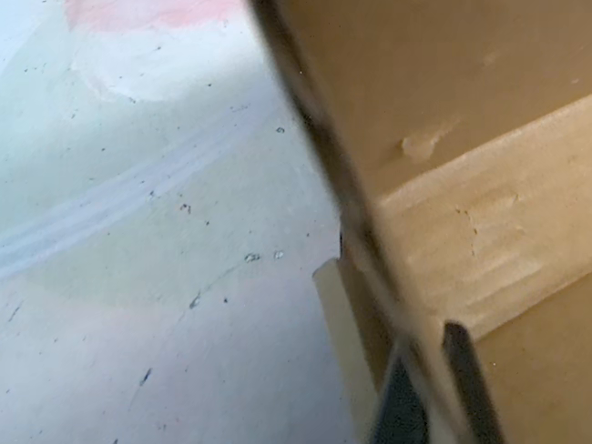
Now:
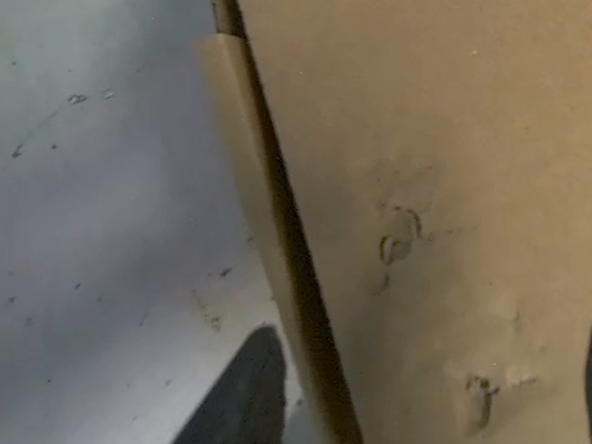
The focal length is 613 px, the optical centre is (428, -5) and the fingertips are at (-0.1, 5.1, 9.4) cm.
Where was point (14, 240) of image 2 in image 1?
[174, 389]
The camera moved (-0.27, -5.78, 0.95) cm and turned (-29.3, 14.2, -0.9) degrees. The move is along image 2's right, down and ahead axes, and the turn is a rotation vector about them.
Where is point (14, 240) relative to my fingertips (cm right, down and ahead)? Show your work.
Match in image 1: (174, 389)
Lens distortion: small
Corrected for the turn = (174, 389) rotated by (29.3, -14.2, 0.9) degrees = (31, 50)
Shift in y = 50 − 240 = -190 px
Pixels from centre = 50 − (-5) = 55 px
Depth = (focal length × move down − pixels from centre × move ahead) ÷ shift = (613 × (-5.78) − 55 × 0.95) ÷ (-190) = (-3543.14 − 52.25) ÷ (-190) = -3595.39 ÷ (-190) = 18.9 cm
Right of the camera ≈ -12.8 cm
Down from the camera ≈ 7.0 cm
Offset = (right, down, depth) − fingertips = (-12.8, 7.0, 18.9) − (-0.1, 5.1, 9.4) = (-12.7, 1.9, 9.5) cm
Between the fingers? no
